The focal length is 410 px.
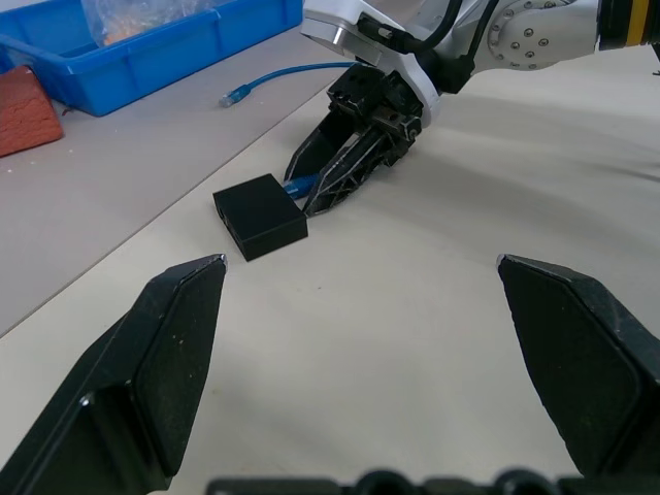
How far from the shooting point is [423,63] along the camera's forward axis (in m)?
0.267

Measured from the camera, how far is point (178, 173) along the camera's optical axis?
0.324m

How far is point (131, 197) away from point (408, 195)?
0.207 m

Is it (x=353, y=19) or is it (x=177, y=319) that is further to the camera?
(x=353, y=19)

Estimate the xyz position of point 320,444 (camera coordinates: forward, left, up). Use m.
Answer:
(0.167, 0.004, -0.081)

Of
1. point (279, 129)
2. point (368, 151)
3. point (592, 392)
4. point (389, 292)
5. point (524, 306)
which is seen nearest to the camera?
point (592, 392)

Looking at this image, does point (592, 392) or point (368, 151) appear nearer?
point (592, 392)

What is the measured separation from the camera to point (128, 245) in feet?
0.874

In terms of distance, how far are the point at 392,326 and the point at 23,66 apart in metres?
0.461

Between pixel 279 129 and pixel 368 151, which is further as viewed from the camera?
pixel 279 129

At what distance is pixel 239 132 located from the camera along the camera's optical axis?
1.201ft

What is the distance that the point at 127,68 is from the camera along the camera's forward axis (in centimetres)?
39.9

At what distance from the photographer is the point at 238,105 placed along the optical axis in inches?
15.96

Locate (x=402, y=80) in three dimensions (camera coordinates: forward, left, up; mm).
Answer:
(261, -46, 109)

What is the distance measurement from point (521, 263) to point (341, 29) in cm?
19.2

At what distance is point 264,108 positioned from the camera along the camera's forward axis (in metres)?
0.396

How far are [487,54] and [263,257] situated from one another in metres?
0.200

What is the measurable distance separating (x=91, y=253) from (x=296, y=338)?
157 millimetres

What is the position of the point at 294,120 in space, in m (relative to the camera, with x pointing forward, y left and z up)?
(0.375, 0.034, 0.119)

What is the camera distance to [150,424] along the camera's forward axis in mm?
62

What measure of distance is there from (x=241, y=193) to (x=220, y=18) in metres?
0.298

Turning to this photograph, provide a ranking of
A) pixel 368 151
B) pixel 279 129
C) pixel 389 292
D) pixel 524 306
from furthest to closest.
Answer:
pixel 279 129
pixel 368 151
pixel 389 292
pixel 524 306

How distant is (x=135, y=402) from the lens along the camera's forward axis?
5.9 centimetres
